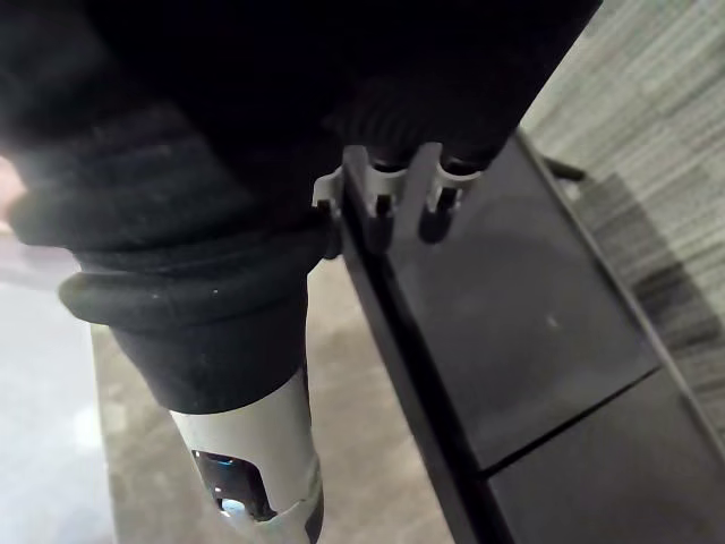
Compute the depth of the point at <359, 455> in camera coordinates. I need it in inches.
9.0 in
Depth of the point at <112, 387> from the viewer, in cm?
18.9 cm
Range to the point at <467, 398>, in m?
0.294 m
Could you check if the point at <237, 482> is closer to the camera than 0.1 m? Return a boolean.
True
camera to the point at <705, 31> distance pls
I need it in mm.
487 mm
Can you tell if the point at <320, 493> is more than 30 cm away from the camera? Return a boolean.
False
